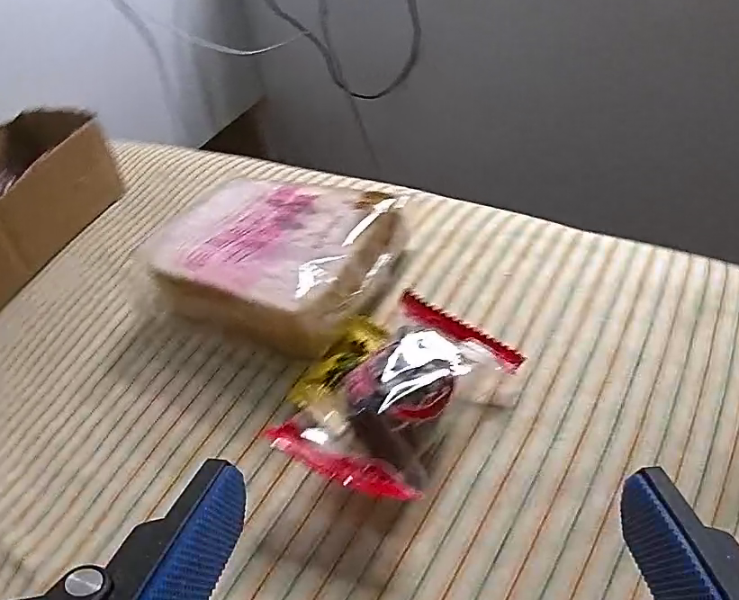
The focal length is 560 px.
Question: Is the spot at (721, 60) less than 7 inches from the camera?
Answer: No

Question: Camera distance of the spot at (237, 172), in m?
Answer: 0.357 meters

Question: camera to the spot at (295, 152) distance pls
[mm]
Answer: 795 millimeters

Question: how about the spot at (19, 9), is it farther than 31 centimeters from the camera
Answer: Yes

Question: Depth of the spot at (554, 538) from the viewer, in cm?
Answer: 16.1 centimeters

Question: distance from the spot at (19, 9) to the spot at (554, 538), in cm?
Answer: 60.0 centimeters

